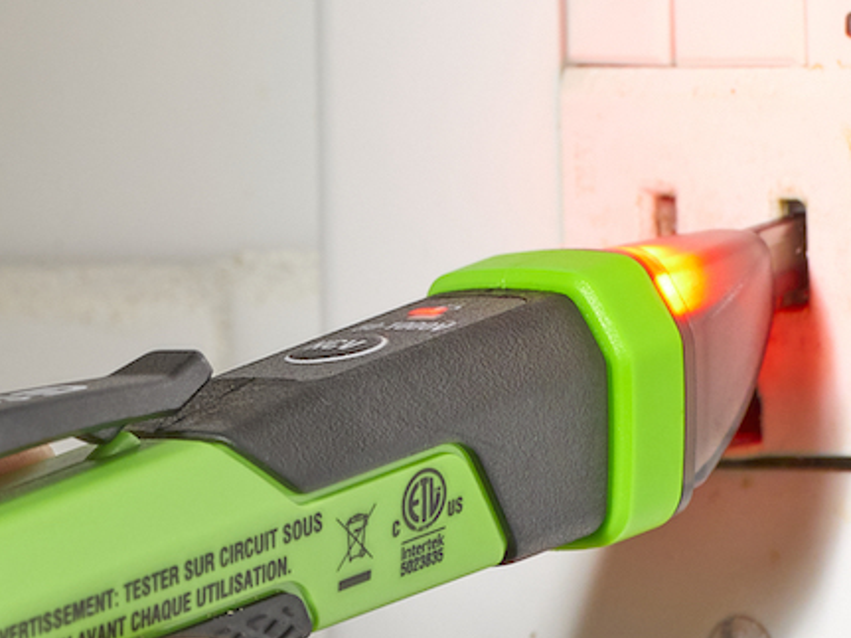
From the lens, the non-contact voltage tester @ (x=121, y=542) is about 17 cm away.
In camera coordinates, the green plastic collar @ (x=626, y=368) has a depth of 19 cm.
